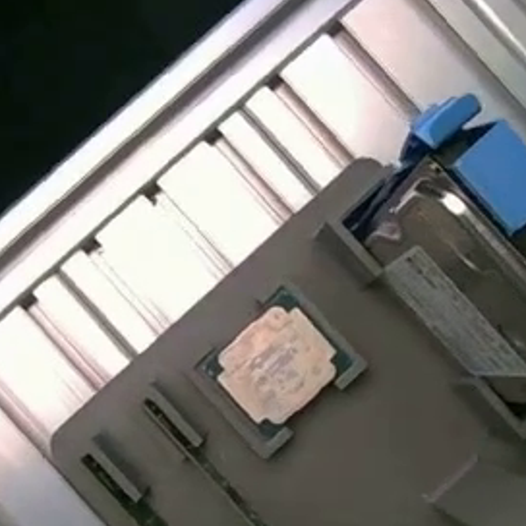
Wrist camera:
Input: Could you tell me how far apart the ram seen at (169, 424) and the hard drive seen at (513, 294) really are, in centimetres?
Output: around 16.6 cm
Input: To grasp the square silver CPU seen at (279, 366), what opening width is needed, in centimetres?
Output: around 4.9 cm
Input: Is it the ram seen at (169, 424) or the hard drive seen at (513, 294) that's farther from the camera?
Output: the ram
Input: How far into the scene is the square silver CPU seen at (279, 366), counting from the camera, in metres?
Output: around 0.345 m
